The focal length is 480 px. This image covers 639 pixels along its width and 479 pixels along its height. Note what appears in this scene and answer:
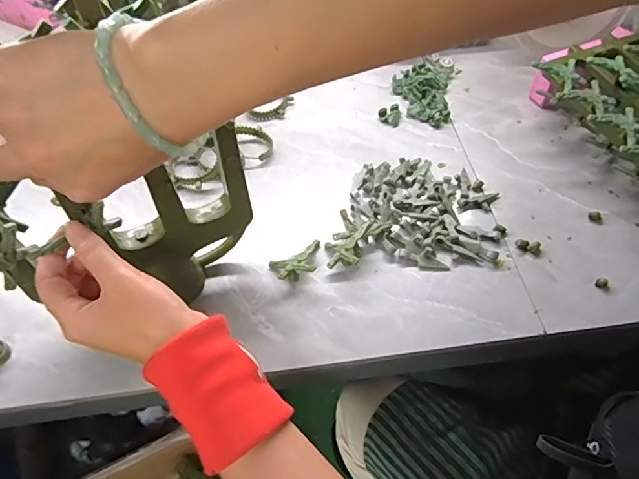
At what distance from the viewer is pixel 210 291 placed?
0.50 meters

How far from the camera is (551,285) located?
496mm

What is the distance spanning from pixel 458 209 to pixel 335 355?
0.780 ft

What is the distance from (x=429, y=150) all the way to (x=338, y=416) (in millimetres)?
396

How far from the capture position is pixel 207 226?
45.7 centimetres

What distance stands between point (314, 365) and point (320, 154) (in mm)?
291

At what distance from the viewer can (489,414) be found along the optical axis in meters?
0.61

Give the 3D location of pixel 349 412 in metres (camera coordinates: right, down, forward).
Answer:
(0.041, 0.237, 0.654)

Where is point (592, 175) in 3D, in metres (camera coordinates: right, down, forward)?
(0.355, -0.084, 0.599)

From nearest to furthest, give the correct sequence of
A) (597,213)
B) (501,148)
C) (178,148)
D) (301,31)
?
(301,31) → (178,148) → (597,213) → (501,148)

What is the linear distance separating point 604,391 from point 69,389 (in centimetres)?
61.8

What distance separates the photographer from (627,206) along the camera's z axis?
561 mm

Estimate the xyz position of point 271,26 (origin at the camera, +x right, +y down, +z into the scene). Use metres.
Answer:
(-0.018, -0.081, 0.184)

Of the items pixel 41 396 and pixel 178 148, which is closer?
pixel 178 148

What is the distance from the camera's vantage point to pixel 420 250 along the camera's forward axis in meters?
0.53

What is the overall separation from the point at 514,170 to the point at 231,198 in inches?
14.75

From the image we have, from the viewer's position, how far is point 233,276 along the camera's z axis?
511 millimetres

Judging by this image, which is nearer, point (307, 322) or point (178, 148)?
point (178, 148)

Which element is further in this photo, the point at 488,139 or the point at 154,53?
the point at 488,139

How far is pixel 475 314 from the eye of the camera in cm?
47.8

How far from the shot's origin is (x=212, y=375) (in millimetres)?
320

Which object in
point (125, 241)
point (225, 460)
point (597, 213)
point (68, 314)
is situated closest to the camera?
point (225, 460)

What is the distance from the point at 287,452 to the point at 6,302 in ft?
1.15
